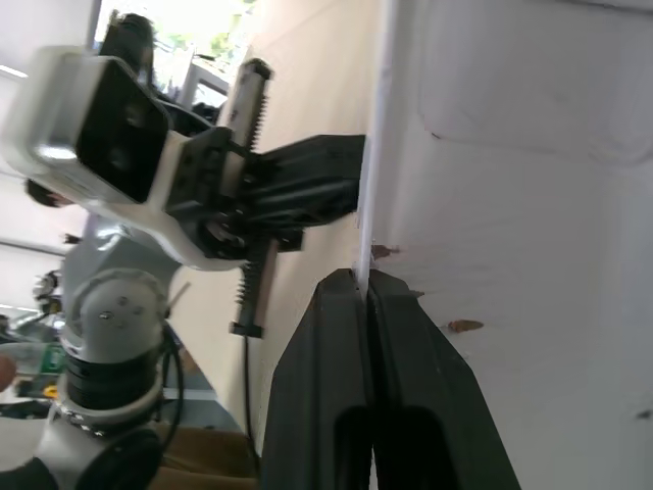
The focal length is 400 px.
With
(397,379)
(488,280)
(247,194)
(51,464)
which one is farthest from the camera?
(51,464)

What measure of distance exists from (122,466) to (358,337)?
26.3cm

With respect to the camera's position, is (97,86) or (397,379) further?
(97,86)

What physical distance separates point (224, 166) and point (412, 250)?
8.3 cm

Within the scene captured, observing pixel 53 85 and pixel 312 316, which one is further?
pixel 53 85

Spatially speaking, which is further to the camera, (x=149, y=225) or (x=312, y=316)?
(x=149, y=225)

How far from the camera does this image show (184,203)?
0.499 ft

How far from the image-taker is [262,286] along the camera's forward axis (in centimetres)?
17.1

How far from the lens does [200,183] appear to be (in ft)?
0.50

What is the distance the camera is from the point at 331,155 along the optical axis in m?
0.15

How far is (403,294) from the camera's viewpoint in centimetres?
7.6

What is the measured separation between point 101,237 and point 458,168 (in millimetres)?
188

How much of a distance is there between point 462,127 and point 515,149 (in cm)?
1.9

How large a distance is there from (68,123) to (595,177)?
0.17 meters

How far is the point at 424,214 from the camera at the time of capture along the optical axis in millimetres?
116

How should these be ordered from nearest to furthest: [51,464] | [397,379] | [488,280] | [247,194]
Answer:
1. [397,379]
2. [488,280]
3. [247,194]
4. [51,464]

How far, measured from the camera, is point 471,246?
116 mm

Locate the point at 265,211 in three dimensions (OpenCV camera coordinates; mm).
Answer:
(-22, -13, 159)

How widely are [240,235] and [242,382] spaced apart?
17.3 centimetres

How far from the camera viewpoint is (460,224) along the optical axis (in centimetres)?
11.7

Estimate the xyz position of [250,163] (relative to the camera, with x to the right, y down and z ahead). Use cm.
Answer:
(-2.9, -3.3, 16.6)

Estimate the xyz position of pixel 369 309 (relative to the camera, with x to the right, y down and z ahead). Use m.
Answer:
(0.009, 0.012, 0.075)

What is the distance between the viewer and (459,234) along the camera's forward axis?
11.6 cm
